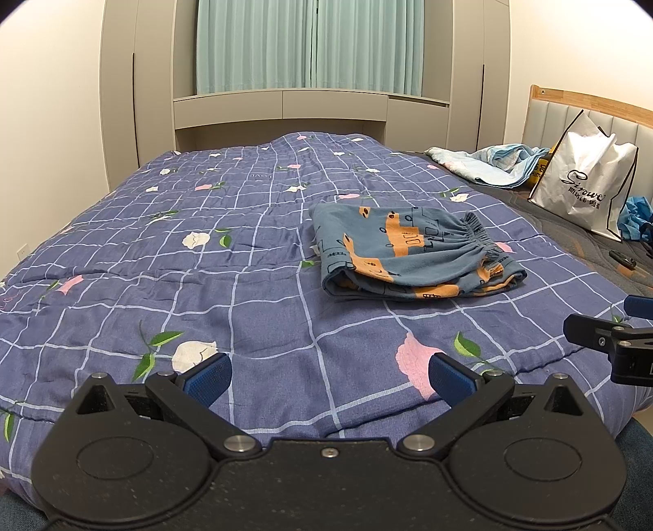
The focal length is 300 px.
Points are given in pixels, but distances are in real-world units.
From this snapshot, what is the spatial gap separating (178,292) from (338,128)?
1892 millimetres

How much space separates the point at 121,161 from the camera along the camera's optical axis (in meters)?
1.560

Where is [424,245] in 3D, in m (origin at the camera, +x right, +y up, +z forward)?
(0.099, 0.039, 0.312)

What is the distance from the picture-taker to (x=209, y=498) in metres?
0.042

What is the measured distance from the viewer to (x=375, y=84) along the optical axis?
2.015 metres

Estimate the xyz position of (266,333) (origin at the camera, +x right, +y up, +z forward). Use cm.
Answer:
(-5.3, -4.2, 24.8)

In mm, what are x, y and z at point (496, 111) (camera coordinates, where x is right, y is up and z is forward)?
(1273, 1309, 1823)

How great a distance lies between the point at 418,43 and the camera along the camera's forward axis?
1859 millimetres

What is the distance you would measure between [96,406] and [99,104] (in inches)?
88.39

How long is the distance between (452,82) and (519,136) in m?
0.649

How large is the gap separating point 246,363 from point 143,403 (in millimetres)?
142

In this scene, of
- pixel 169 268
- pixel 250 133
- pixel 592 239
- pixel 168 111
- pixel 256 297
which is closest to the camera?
pixel 256 297

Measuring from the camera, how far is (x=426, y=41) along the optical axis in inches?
71.68

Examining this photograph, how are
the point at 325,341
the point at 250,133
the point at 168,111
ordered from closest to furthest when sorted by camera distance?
the point at 325,341
the point at 168,111
the point at 250,133

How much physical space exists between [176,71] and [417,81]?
1.832 meters

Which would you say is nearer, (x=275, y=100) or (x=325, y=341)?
(x=325, y=341)

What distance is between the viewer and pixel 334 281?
9.88 inches

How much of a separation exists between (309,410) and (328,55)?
2.441 meters

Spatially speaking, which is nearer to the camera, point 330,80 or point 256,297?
point 256,297

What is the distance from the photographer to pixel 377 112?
1.751 m

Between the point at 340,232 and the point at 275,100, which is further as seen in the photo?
the point at 275,100

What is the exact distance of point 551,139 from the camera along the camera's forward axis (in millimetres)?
1249

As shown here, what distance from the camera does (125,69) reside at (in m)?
1.246
